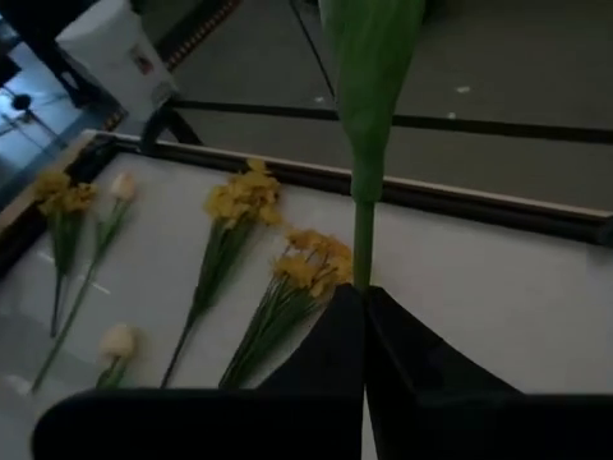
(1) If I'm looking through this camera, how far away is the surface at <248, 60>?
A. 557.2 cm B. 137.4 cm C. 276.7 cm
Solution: C.
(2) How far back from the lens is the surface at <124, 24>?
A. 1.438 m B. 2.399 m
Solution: B.
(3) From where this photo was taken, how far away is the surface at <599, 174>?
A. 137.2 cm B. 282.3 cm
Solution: A.
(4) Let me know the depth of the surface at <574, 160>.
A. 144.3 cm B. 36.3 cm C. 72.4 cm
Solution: A.
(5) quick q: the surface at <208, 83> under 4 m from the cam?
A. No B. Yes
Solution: B.
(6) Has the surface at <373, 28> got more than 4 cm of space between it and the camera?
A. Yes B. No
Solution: A.
